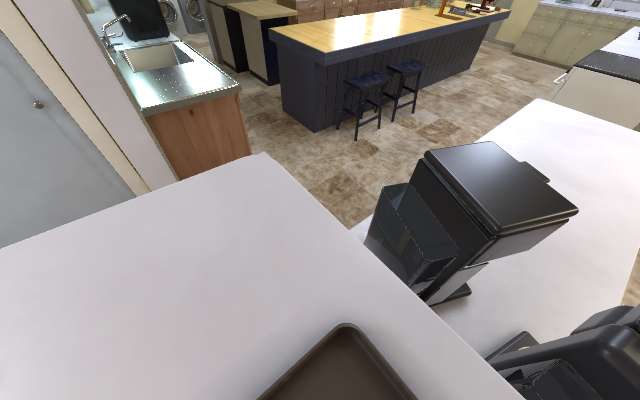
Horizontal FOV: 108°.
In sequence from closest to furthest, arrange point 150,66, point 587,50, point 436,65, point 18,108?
1. point 18,108
2. point 150,66
3. point 436,65
4. point 587,50

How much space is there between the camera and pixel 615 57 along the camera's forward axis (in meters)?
2.253

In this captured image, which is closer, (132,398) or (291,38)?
(132,398)

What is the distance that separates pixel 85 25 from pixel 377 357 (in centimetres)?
149.0

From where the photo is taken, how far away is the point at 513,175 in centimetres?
43.3

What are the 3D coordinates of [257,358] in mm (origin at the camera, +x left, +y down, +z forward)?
(64, 162, 239)

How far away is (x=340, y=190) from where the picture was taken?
7.236ft

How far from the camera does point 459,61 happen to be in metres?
4.033

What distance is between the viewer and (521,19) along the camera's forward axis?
203.99 inches

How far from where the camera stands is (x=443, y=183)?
0.446 metres

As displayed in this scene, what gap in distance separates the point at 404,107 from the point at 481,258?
11.117ft

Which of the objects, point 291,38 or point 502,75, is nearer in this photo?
point 291,38

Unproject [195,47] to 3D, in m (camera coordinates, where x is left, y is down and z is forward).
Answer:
(2.551, -3.125, 4.791)

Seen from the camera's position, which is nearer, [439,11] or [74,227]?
[74,227]

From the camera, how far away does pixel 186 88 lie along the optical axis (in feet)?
4.901

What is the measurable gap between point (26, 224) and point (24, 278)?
5.204ft

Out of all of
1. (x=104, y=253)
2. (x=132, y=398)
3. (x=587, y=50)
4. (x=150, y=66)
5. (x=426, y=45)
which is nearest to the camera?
(x=132, y=398)

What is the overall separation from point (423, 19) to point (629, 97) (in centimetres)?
221.9

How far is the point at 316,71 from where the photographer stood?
7.601 ft

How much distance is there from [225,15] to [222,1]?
0.310 metres

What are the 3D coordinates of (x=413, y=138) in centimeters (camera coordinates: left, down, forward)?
(-113.3, -74.5, 283.3)

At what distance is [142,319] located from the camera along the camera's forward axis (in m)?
0.260

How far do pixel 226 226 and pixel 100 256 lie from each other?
0.522ft
